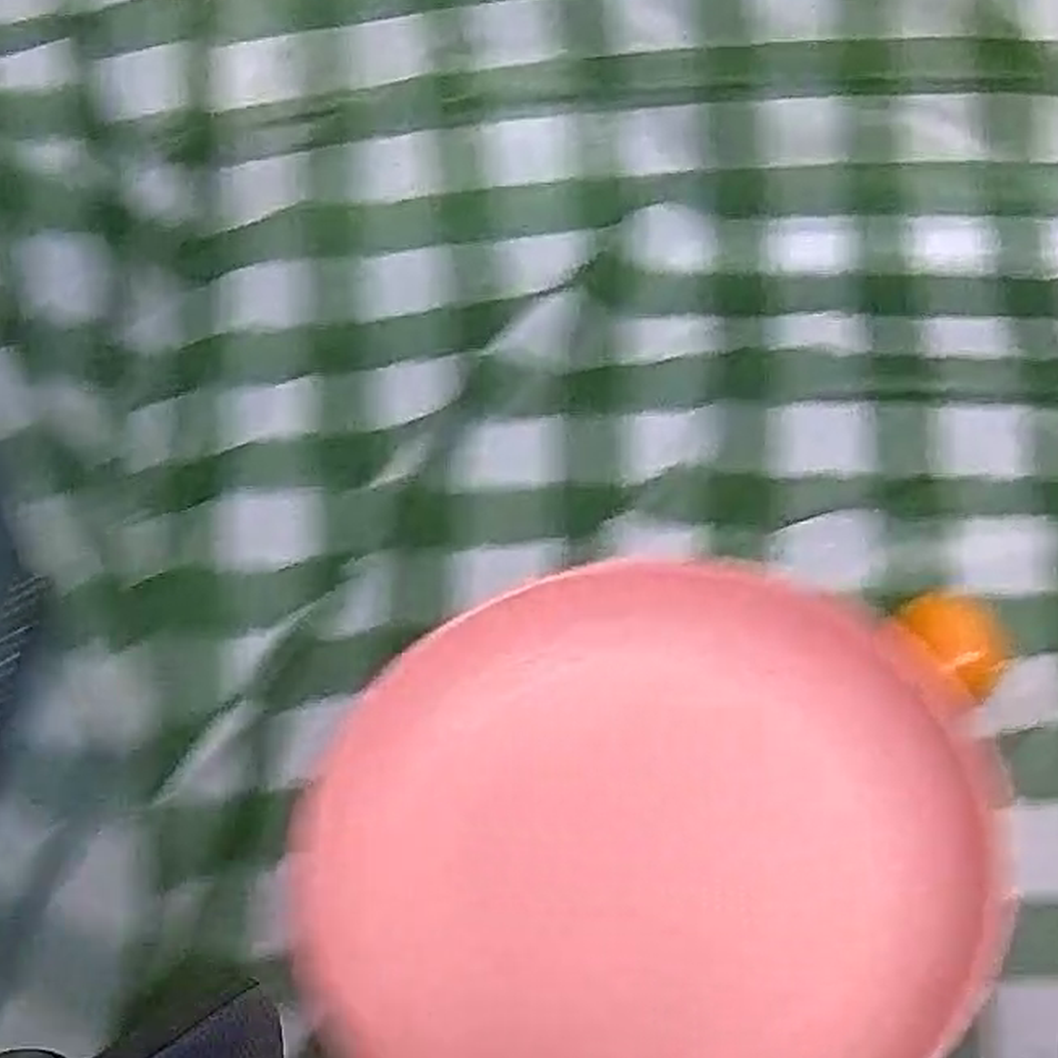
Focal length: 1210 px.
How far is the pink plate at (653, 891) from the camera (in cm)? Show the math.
Real span: about 19.8 cm
Edge pixels: (292, 910), (1001, 852)
Apparent span = sqrt((1001 - 292)^2 + (910 - 852)^2) = 711 px
Distance = focal length * real span / apparent span = 1210 * 19.8 / 711 = 33.7 cm
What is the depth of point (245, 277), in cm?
46.6
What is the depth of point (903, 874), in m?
0.337
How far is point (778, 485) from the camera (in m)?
0.433
